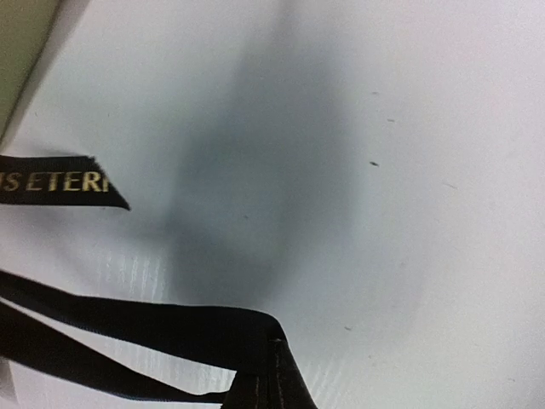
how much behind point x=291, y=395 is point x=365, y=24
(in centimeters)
5.4 cm.

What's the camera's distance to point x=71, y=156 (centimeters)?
11.7 cm.

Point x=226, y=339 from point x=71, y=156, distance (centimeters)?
11.0 cm.

